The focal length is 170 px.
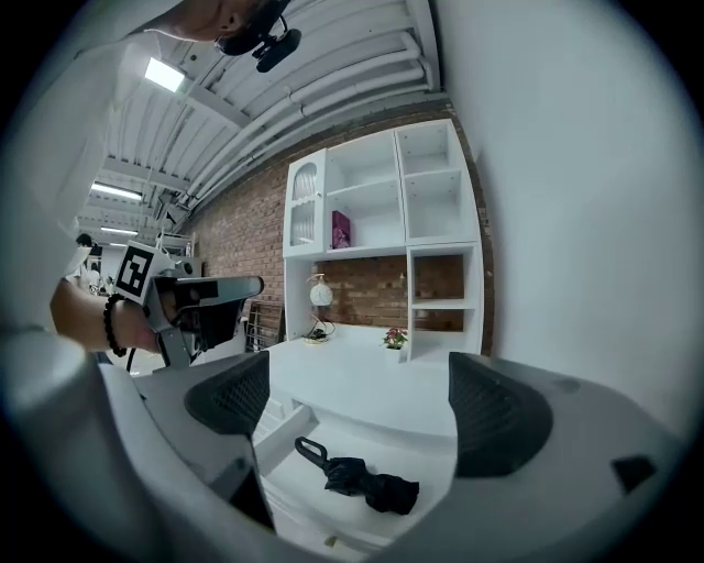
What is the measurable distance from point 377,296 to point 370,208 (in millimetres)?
583

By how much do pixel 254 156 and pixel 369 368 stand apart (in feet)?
7.61

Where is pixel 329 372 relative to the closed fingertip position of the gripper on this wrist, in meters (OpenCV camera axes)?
(-0.097, 0.344, 0.534)

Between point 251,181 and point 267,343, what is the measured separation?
1933 millimetres

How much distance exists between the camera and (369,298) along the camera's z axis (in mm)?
1121

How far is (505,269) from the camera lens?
653 millimetres

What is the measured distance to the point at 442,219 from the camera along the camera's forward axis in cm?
85.5

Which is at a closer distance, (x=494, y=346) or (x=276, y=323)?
(x=494, y=346)

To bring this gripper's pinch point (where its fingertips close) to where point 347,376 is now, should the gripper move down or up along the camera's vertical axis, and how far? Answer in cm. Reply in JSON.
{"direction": "down", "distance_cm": 34.2}

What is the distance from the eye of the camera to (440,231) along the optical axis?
86.1cm

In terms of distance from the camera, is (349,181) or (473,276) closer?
(473,276)

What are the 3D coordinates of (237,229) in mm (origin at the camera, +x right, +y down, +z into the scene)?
(-1470, -609, 1794)

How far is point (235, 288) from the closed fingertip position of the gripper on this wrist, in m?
0.16

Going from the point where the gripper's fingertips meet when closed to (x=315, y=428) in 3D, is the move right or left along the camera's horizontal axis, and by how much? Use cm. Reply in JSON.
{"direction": "left", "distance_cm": 13.2}

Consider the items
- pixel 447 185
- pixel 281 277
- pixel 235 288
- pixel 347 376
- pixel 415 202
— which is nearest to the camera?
pixel 235 288

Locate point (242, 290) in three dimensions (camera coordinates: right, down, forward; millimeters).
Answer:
(-135, 16, 179)

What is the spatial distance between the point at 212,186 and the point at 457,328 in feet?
11.22

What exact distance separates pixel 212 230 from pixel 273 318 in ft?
6.42

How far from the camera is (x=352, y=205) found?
100.2 cm

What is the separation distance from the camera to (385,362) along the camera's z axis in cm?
71.1

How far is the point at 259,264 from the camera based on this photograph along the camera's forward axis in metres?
1.59

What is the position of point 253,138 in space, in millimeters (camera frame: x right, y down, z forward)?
(-1076, -1496, 1302)

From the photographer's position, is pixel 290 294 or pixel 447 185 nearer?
pixel 447 185

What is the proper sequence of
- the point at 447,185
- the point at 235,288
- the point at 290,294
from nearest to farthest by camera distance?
1. the point at 235,288
2. the point at 447,185
3. the point at 290,294

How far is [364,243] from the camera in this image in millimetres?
1058

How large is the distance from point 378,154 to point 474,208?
2.257 feet

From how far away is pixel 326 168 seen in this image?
2.899 ft
